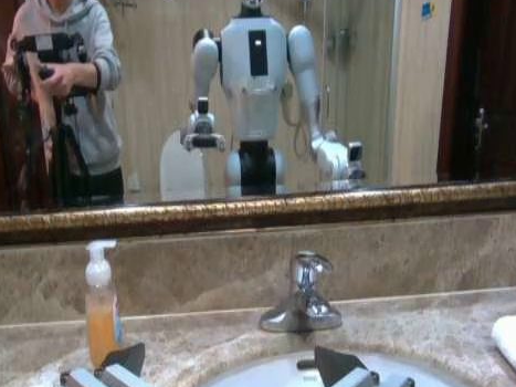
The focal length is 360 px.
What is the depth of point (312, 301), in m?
0.657
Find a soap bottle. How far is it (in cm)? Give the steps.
Location: (101, 301)
Edge pixels: (87, 305), (116, 302)
Size in the image = √((116 − 87)² + (305 − 302)²) = 29 px
Physical size ≈ 4.5 cm
Depth = focal length × physical size ÷ size in the image = 360 × 4.5 ÷ 29 = 55.9 cm
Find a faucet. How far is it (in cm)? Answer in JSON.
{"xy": [304, 310], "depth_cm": 66.0}
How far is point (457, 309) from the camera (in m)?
0.703
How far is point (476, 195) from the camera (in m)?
0.705
